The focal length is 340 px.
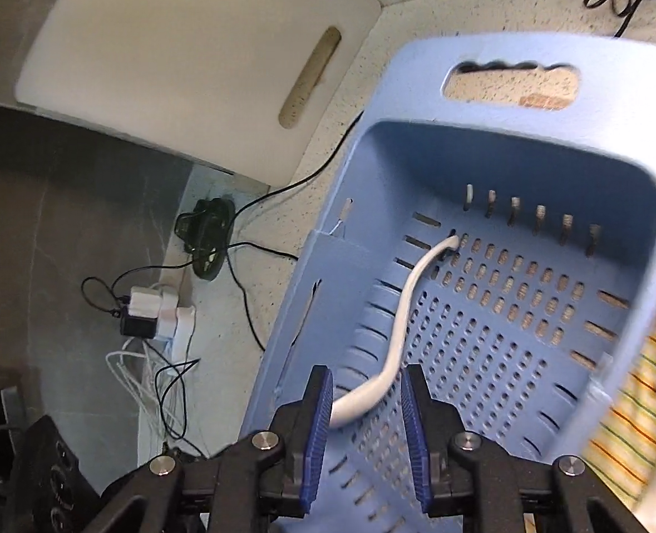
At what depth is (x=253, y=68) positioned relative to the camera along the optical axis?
1.056 feet

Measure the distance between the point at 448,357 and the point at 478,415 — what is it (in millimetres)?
42

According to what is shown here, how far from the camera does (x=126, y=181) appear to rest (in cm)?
52.9

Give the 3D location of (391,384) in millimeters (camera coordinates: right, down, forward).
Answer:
(41, 78, 216)

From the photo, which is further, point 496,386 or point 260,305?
point 260,305

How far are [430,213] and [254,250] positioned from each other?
10.16 inches

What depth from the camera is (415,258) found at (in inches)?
9.21

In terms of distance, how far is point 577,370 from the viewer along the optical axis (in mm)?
135

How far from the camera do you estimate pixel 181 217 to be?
21.66 inches

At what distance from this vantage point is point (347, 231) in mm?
214

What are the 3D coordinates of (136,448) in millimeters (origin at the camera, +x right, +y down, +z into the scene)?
(-496, 436, 678)

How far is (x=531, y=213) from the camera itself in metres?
0.172

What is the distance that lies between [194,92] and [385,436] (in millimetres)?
361

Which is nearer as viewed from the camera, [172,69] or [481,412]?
[481,412]

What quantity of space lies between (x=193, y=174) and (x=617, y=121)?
0.627 metres

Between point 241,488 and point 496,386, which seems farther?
point 496,386

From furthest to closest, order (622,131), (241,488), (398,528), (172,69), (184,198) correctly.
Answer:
(184,198)
(172,69)
(398,528)
(622,131)
(241,488)

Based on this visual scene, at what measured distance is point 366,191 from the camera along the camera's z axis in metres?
0.211

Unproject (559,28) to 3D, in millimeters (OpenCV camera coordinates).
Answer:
(172, -194, 176)

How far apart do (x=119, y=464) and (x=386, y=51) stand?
100.2 cm

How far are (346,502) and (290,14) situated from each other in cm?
47.4

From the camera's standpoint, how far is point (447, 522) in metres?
0.167

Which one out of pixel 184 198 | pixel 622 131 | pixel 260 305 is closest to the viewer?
pixel 622 131
